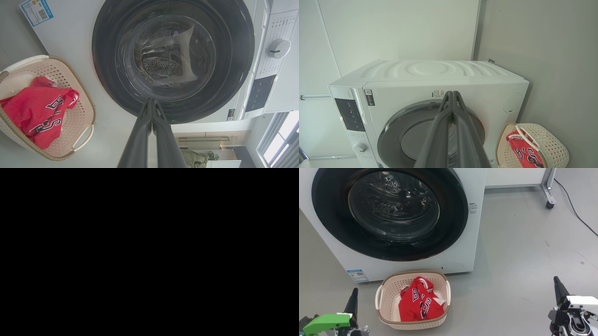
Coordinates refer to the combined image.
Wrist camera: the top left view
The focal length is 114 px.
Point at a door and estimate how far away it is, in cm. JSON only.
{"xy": [107, 69], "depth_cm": 34.6}
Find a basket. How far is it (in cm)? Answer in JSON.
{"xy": [86, 109], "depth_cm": 41.7}
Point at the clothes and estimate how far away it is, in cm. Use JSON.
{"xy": [35, 105], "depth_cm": 30.0}
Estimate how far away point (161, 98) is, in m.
0.43
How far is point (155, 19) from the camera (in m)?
0.30
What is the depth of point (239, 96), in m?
0.37
